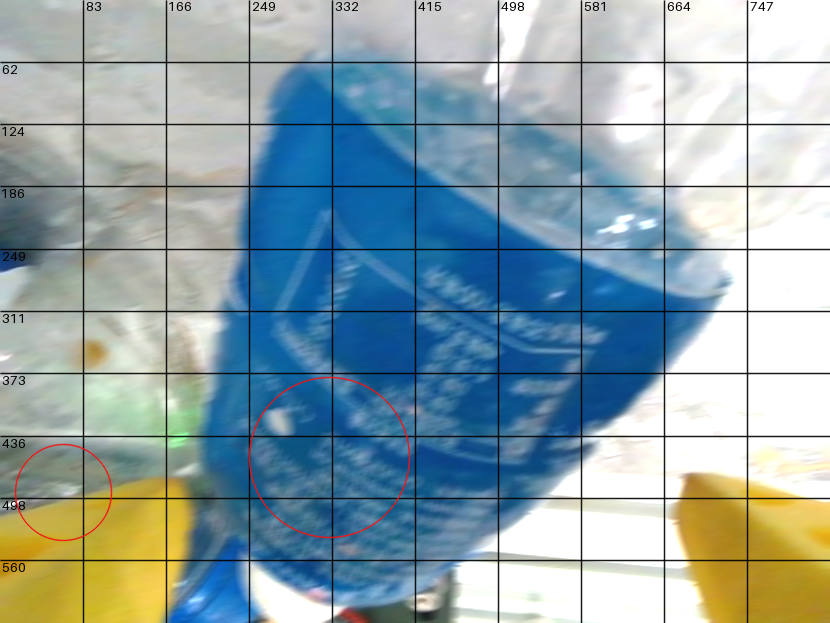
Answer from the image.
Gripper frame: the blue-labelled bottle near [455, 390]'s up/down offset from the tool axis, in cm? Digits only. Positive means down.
-4.2
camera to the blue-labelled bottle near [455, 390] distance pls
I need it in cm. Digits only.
5.3
